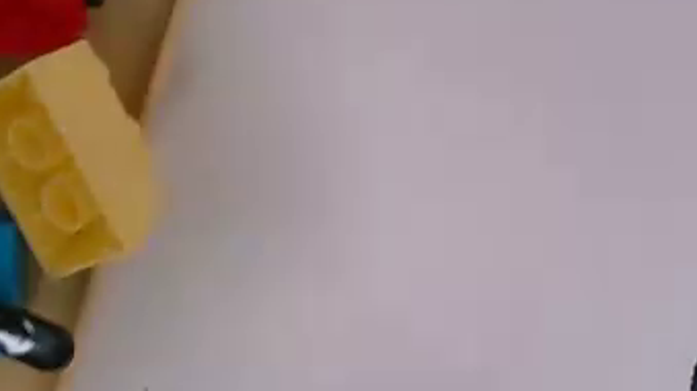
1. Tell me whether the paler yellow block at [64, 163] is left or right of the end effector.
left
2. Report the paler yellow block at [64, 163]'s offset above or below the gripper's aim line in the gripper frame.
2.7 cm down
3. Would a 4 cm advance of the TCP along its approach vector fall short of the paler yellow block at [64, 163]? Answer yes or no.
yes
